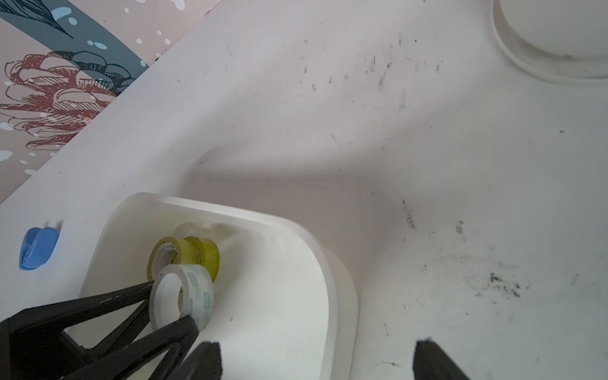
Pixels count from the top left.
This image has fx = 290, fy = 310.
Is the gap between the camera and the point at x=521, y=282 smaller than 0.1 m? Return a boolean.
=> False
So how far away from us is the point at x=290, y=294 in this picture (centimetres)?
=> 23.4 cm
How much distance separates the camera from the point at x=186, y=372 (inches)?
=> 3.1 in
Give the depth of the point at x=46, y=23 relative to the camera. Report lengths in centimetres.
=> 43.5 cm
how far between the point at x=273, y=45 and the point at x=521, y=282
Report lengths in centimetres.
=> 30.8 cm
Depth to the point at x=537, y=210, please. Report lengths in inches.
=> 6.7 in
